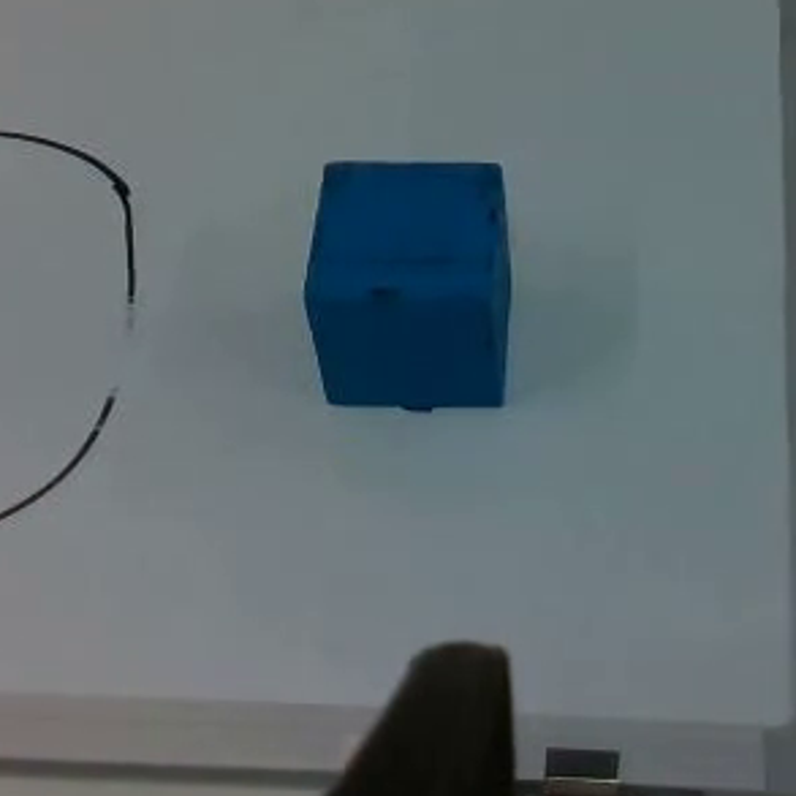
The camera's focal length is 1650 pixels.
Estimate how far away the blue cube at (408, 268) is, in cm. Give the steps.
Actual size ~ 6.8 cm
Edge pixels: (406, 408), (411, 164)
Size in pixels = sqrt((411 - 406)**2 + (408 - 164)**2) = 244 px
Depth = focal length * actual size / size in pixels = 1650 * 6.8 / 244 = 46.0 cm
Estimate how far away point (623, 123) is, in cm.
53.6
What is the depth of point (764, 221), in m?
0.506
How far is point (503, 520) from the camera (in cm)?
44.0
